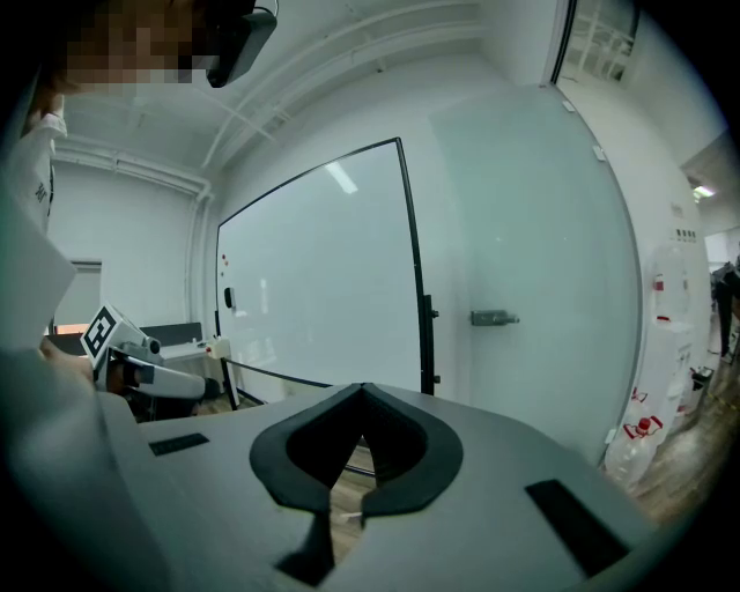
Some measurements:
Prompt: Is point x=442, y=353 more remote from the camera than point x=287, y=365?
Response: yep

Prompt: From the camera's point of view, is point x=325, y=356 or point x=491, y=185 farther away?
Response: point x=491, y=185

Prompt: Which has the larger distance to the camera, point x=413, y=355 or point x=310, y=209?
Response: point x=310, y=209

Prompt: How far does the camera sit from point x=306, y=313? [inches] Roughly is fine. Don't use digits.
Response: twenty-five inches

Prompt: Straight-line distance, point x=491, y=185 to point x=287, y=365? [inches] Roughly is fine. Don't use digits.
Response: fifty-two inches

